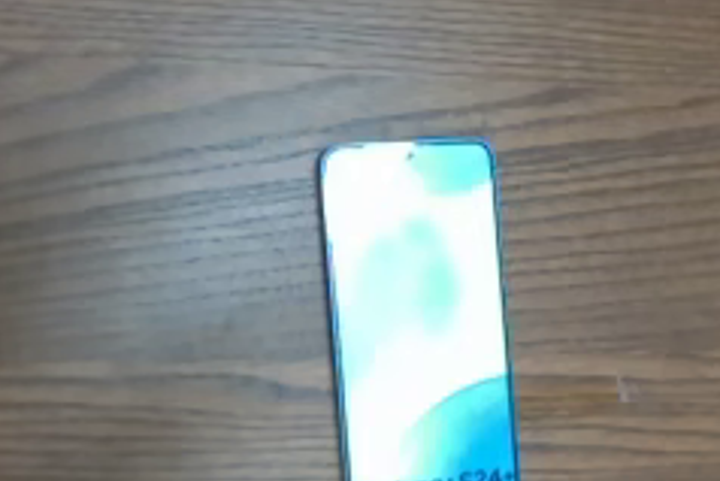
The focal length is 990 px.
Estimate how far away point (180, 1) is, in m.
0.395
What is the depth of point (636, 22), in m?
0.450
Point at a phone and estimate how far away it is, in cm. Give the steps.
Pixel: (425, 400)
Opposite edges: (334, 337), (506, 324)
Size in pixels = sqrt((506 - 334)^2 + (337 - 324)^2) = 172 px
Physical size: about 7.4 cm
Distance from the camera = focal length * physical size / size in pixels = 990 * 7.4 / 172 = 42.6 cm
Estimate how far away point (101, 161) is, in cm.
38.6
